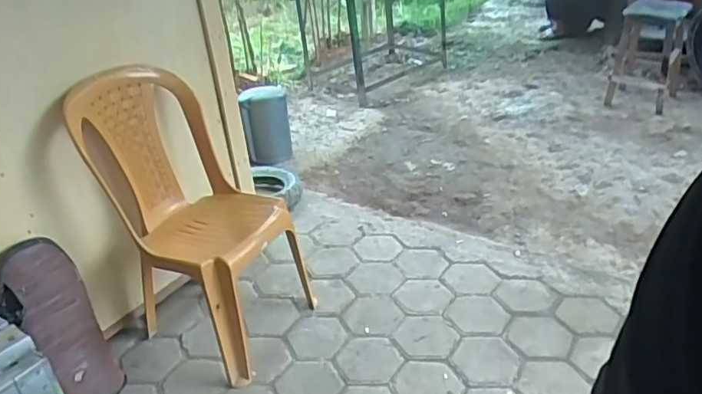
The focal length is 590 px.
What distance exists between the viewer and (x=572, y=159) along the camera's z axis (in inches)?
103.20

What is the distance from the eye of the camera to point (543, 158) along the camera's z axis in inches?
104.89

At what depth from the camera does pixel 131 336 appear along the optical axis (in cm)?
188.3

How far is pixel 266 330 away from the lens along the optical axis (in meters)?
1.879

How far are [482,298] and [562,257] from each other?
1.348 feet

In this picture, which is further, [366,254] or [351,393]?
[366,254]

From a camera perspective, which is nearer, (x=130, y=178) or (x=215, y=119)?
(x=130, y=178)

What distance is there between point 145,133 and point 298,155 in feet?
4.183

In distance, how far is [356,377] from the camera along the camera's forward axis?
170.3cm

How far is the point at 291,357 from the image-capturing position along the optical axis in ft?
5.879

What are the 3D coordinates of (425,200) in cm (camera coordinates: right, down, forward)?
(32.0, 1.5, 251.3)

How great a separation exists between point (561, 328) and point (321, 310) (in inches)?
30.24

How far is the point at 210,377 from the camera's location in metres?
1.765

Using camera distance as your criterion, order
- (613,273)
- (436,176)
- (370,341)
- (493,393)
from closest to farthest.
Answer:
(493,393), (370,341), (613,273), (436,176)

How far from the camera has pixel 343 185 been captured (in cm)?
271.0

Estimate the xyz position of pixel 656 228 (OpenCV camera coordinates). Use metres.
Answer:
(1.145, 0.117, 2.184)

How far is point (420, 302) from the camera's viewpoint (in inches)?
77.05

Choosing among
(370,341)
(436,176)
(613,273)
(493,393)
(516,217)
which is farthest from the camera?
(436,176)

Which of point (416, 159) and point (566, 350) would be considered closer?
point (566, 350)

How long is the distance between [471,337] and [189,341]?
35.43 inches

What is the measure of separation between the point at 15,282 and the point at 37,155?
0.331 meters

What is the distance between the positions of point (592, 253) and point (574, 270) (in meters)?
0.123

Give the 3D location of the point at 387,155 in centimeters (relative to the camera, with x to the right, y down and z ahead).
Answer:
(17.7, -20.1, 287.4)
